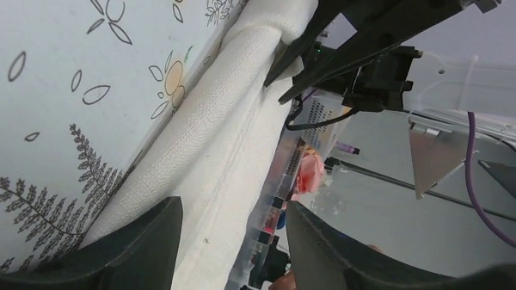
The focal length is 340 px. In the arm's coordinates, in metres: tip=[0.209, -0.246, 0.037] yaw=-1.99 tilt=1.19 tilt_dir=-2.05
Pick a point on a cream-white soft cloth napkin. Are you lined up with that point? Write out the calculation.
Cream-white soft cloth napkin: pixel (211, 157)
Where the gripper would land if lowered vertically: (185, 190)
Error right in the image ≈ 0.022 m
Error up in the image ≈ -0.001 m
Image right, in the arm's axes = (cos(yaw), sin(yaw)) = (cos(-1.99), sin(-1.99)) = (-0.407, -0.913)
Image up, in the arm's axes = (-sin(yaw), cos(yaw)) = (0.913, -0.407)
Move = error right × image right + error up × image up = 0.022 × (-0.407, -0.913) + (-0.001) × (0.913, -0.407) = (-0.010, -0.020) m
New position = tip + move = (0.209, -0.246) + (-0.010, -0.020) = (0.199, -0.266) m
Distance to move = √((-0.010)² + (-0.020)²) = 0.022 m
Lined up (within 0.02 m)? 0.022 ≥ 0.02, so no
